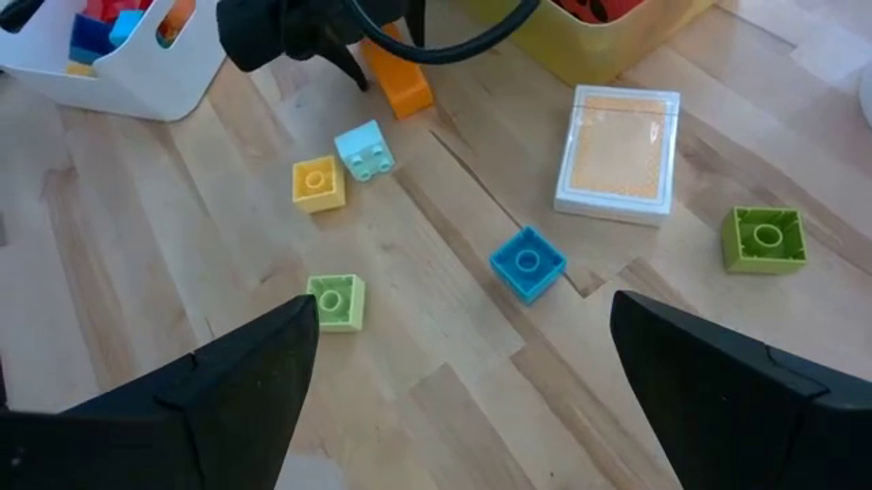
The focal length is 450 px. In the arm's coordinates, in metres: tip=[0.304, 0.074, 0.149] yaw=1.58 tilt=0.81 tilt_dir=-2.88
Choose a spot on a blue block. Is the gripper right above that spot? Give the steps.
Blue block: pixel (527, 263)
Where the gripper would land: (526, 386)
Gap right in the image ≈ 0.008 m
Gap up in the image ≈ 0.067 m
Image right, in the arm's axes = (cos(yaw), sin(yaw)) = (cos(1.58), sin(1.58)) = (-0.009, 1.000)
Image up, in the arm's axes = (-sin(yaw), cos(yaw)) = (-1.000, -0.009)
Move = gap right × image right + gap up × image up = 0.008 × (-0.009, 1.000) + 0.067 × (-1.000, -0.009) = (-0.067, 0.007) m
New position = tip + move = (0.304, 0.074) + (-0.067, 0.007) = (0.237, 0.081) m
Distance to move = √((-0.067)² + 0.007²) = 0.067 m
Lined up (within 0.02 m)? 0.067 ≥ 0.02, so no
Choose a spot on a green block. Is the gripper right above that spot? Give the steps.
Green block: pixel (760, 230)
Where the gripper would land: (526, 386)
Gap right in the image ≈ 0.134 m
Gap up in the image ≈ 0.076 m
Image right, in the arm's axes = (cos(yaw), sin(yaw)) = (cos(1.58), sin(1.58)) = (-0.009, 1.000)
Image up, in the arm's axes = (-sin(yaw), cos(yaw)) = (-1.000, -0.009)
Move = gap right × image right + gap up × image up = 0.134 × (-0.009, 1.000) + 0.076 × (-1.000, -0.009) = (-0.077, 0.133) m
New position = tip + move = (0.304, 0.074) + (-0.077, 0.133) = (0.227, 0.207) m
Distance to move = √((-0.077)² + 0.133²) = 0.154 m
Lined up (within 0.02 m)? 0.154 ≥ 0.02, so no
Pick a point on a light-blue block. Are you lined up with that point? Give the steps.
Light-blue block: pixel (364, 151)
Where the gripper would land: (526, 386)
Gap right in the image ≈ -0.094 m
Gap up in the image ≈ 0.153 m
Image right, in the arm's axes = (cos(yaw), sin(yaw)) = (cos(1.58), sin(1.58)) = (-0.009, 1.000)
Image up, in the arm's axes = (-sin(yaw), cos(yaw)) = (-1.000, -0.009)
Move = gap right × image right + gap up × image up = -0.094 × (-0.009, 1.000) + 0.153 × (-1.000, -0.009) = (-0.152, -0.095) m
New position = tip + move = (0.304, 0.074) + (-0.152, -0.095) = (0.152, -0.021) m
Distance to move = √((-0.152)² + (-0.095)²) = 0.179 m
Lined up (within 0.02 m)? 0.179 ≥ 0.02, so no
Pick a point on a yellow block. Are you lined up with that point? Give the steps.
Yellow block: pixel (319, 176)
Where the gripper would land: (526, 386)
Gap right in the image ≈ -0.131 m
Gap up in the image ≈ 0.143 m
Image right, in the arm's axes = (cos(yaw), sin(yaw)) = (cos(1.58), sin(1.58)) = (-0.009, 1.000)
Image up, in the arm's axes = (-sin(yaw), cos(yaw)) = (-1.000, -0.009)
Move = gap right × image right + gap up × image up = -0.131 × (-0.009, 1.000) + 0.143 × (-1.000, -0.009) = (-0.142, -0.132) m
New position = tip + move = (0.304, 0.074) + (-0.142, -0.132) = (0.162, -0.058) m
Distance to move = √((-0.142)² + (-0.132)²) = 0.194 m
Lined up (within 0.02 m)? 0.194 ≥ 0.02, so no
